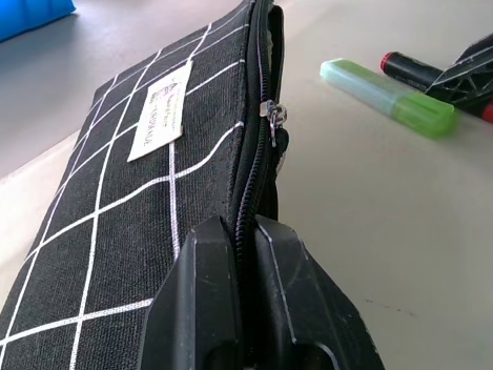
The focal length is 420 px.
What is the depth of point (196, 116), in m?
0.16
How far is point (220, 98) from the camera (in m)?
0.15
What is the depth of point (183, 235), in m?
0.12
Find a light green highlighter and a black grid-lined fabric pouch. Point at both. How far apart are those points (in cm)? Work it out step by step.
Light green highlighter: pixel (428, 116), depth ~ 26.0 cm
Black grid-lined fabric pouch: pixel (57, 366), depth ~ 13.0 cm
Gap in the image plane ~ 21.8 cm
Depth gap = 26.0 - 13.0 = 13.0 cm
Straight-line distance = sqrt(gap in the image plane**2 + depth gap**2) = sqrt(21.8**2 + 13.0**2) = 25.4 cm
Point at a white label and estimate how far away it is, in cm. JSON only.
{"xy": [159, 126], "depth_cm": 17.6}
